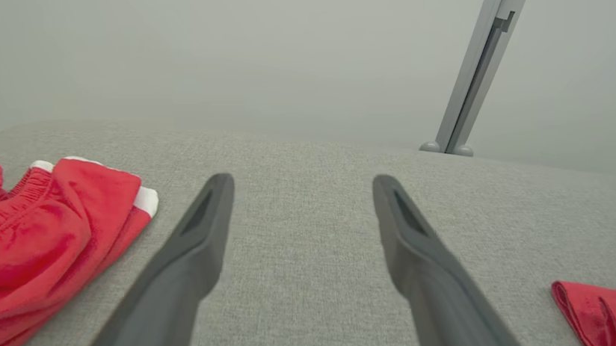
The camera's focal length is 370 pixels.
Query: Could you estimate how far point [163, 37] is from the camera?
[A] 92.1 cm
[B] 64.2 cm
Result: B
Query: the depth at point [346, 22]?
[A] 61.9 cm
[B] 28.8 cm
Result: A
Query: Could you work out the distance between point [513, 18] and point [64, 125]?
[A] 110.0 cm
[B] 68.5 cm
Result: B
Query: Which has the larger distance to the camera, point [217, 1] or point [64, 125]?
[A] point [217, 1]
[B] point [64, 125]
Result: A
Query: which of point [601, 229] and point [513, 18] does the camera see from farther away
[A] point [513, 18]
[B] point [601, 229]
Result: A
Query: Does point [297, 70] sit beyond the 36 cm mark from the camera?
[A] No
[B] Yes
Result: B
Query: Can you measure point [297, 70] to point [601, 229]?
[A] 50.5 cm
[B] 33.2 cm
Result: A
